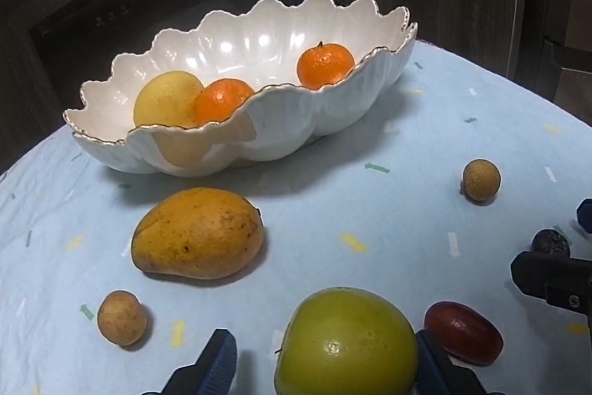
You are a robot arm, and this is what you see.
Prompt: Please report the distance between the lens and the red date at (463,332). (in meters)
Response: 0.117 m

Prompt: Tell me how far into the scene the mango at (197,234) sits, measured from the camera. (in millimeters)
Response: 145 mm

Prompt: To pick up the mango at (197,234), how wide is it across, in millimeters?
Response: 44 mm

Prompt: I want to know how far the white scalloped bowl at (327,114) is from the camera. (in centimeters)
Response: 17.6 cm

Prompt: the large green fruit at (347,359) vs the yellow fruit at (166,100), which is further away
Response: The yellow fruit

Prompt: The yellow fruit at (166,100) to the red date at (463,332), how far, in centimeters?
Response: 22.5 cm

